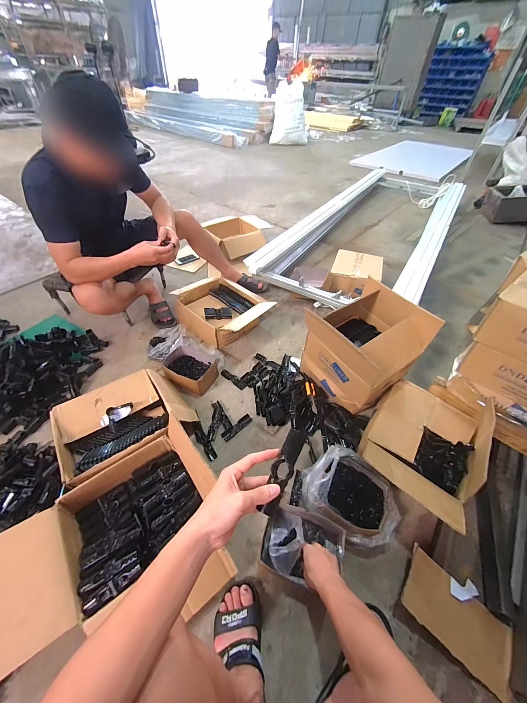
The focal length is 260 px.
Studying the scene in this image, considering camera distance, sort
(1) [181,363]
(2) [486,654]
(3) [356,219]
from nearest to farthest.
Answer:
(2) [486,654], (1) [181,363], (3) [356,219]

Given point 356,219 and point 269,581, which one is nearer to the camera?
point 269,581

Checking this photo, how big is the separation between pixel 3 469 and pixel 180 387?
56.7 cm

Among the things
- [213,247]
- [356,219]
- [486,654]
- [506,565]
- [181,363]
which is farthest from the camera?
[356,219]

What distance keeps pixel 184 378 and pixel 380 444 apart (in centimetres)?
73.7

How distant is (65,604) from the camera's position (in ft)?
1.82

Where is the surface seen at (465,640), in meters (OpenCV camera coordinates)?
(0.472, 0.674, 0.619)

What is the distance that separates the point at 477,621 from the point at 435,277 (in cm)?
176.4

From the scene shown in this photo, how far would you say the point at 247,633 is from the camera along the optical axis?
1.964ft

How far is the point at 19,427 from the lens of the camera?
93.2cm

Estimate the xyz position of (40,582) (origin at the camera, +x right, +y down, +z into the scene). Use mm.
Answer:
(-475, 491, 563)

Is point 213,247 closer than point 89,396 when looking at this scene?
No

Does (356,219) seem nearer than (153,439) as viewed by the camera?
No

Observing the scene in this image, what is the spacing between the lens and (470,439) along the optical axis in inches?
32.96

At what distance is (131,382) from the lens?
0.95 m

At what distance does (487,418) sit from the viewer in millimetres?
783

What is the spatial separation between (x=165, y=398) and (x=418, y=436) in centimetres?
84.7

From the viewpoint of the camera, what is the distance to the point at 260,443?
94.9cm

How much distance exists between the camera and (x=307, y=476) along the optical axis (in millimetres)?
817

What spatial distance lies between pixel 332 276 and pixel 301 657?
4.671ft

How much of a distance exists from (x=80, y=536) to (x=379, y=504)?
0.84m

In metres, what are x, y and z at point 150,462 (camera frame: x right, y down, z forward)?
(-0.355, 0.348, 0.831)

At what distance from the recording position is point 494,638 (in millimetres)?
631
